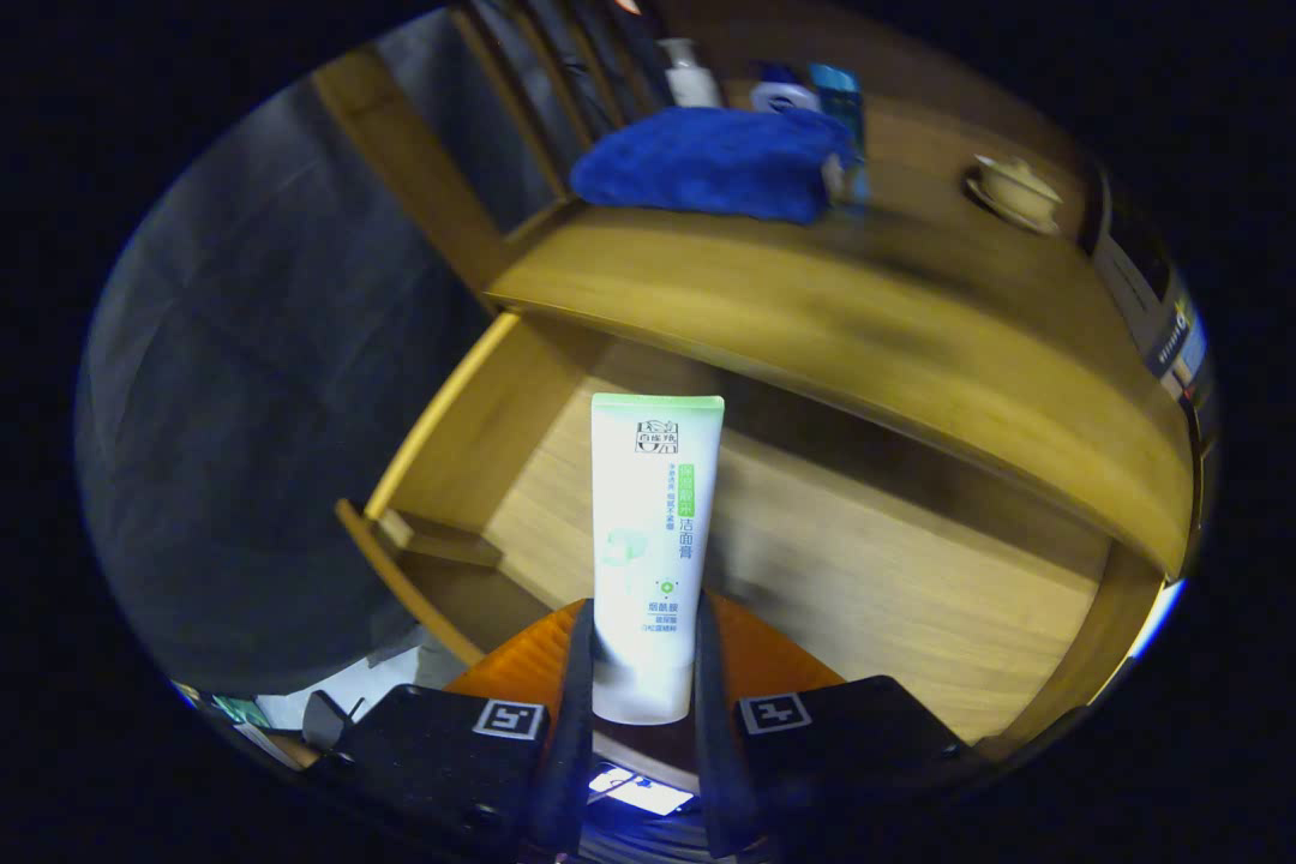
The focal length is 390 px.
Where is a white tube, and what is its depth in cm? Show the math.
Pixel: (652, 430)
Edge pixels: (595, 559), (702, 559)
Apparent span = 702 - 595 = 107 px
True span ~ 3.2 cm
Depth = focal length * true span / apparent span = 390 * 3.2 / 107 = 11.7 cm
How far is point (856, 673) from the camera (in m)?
0.184
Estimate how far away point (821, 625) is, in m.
0.205
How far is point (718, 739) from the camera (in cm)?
5.4
